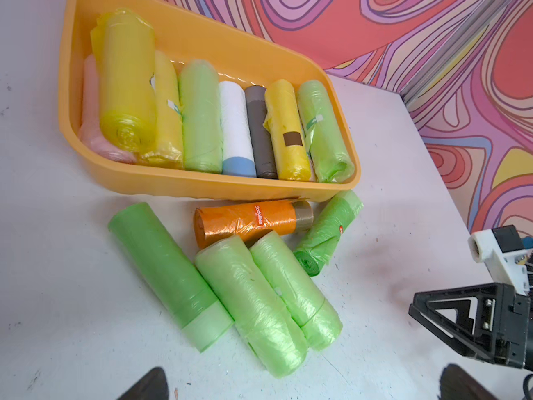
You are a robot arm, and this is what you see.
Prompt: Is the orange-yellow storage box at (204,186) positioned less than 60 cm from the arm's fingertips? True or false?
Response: true

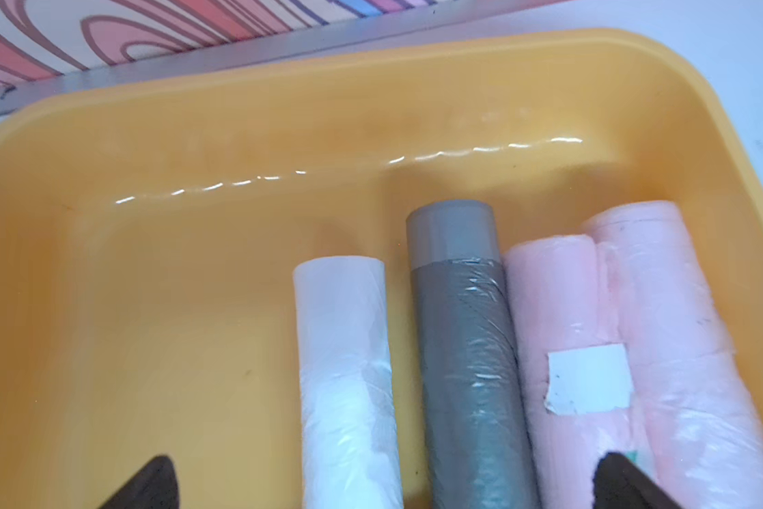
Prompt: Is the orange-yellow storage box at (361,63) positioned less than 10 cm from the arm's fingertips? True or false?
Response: false

